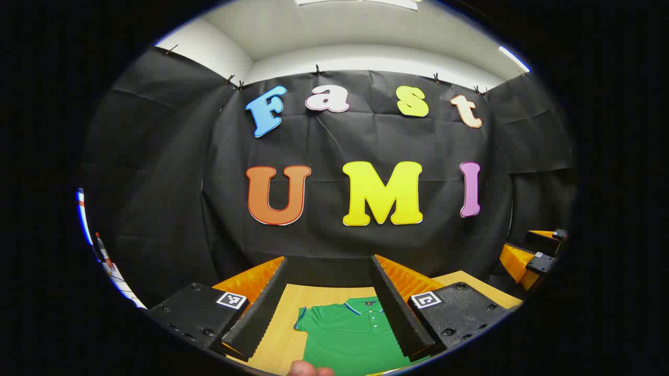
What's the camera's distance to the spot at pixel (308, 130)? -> approximately 720 mm
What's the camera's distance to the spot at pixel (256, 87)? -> approximately 796 mm
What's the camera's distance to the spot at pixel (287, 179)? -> approximately 701 mm
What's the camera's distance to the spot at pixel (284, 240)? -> approximately 664 mm
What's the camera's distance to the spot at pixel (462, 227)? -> approximately 591 mm
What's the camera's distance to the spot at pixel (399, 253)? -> approximately 641 mm
